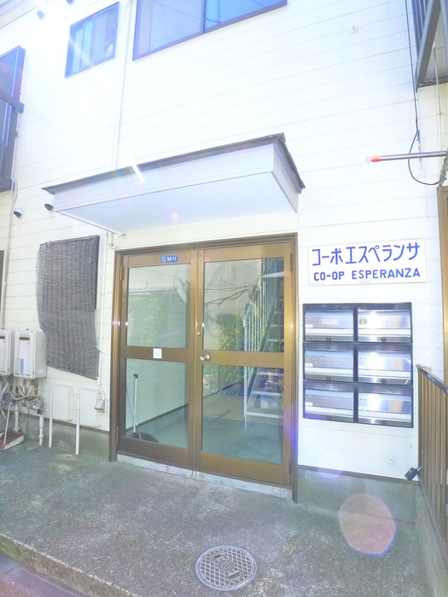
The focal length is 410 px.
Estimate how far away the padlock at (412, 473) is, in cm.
266.3
